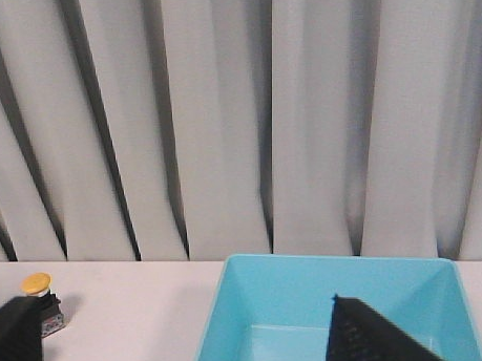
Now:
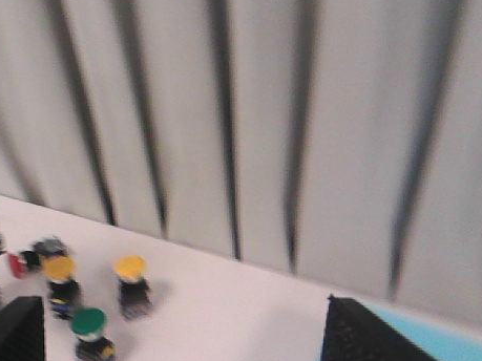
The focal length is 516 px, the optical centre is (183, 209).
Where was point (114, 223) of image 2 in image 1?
[14, 259]
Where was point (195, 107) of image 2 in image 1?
[66, 125]
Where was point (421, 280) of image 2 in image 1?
[291, 232]
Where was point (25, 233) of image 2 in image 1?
out of view
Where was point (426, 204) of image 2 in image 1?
[275, 163]
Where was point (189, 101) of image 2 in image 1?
[59, 120]
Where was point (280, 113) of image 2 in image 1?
[141, 114]
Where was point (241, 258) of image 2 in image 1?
[141, 259]
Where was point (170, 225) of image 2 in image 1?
[68, 243]
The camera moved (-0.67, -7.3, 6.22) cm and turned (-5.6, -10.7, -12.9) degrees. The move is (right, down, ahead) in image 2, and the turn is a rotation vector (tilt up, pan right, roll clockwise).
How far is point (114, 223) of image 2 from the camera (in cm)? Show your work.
Same point in image 1: (14, 259)
Lens distortion: small
Corrected for the turn = (14, 259) rotated by (5.6, 10.7, 12.9) degrees = (114, 181)
Parallax in y = 181 - 223 = -42 px
Pixels from centre = 181 - 209 = -28 px
Depth = (focal length × move down - pixels from centre × move ahead) / parallax = (516 × (-7.3) - (-28) × 6.22) / (-42) = (-3766.8 - (-174.16)) / (-42) = -3592.64 / (-42) = 85.5 cm
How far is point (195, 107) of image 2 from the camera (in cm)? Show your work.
Same point in image 1: (66, 125)
Lens distortion: small
Corrected for the turn = (66, 125) rotated by (5.6, 10.7, 12.9) degrees = (189, 61)
Parallax in y = 61 - 107 = -46 px
Pixels from centre = 61 - 209 = -148 px
Depth = (focal length × move down - pixels from centre × move ahead) / parallax = (516 × (-7.3) - (-148) × 6.22) / (-46) = (-3766.8 - (-920.56)) / (-46) = -2846.24 / (-46) = 61.9 cm
